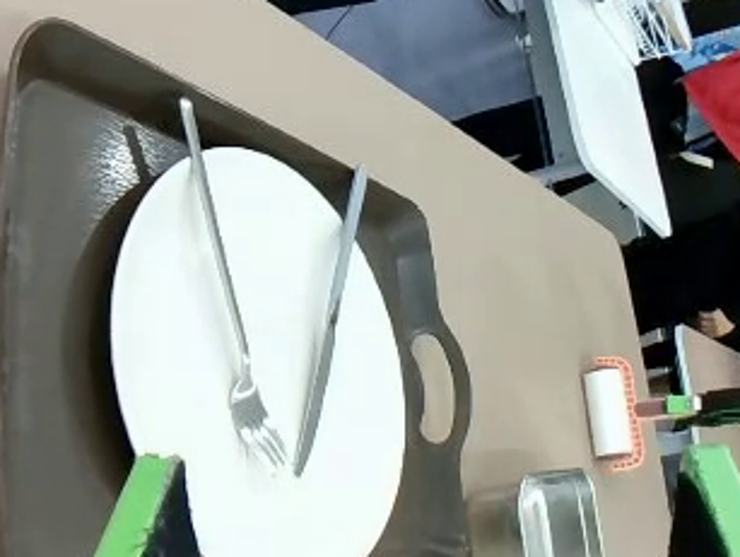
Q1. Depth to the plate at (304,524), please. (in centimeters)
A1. 48.7 cm.

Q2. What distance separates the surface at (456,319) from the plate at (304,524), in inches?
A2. 12.2 in.

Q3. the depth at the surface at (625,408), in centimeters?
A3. 98.6 cm.

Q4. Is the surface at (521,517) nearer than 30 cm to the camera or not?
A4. No.

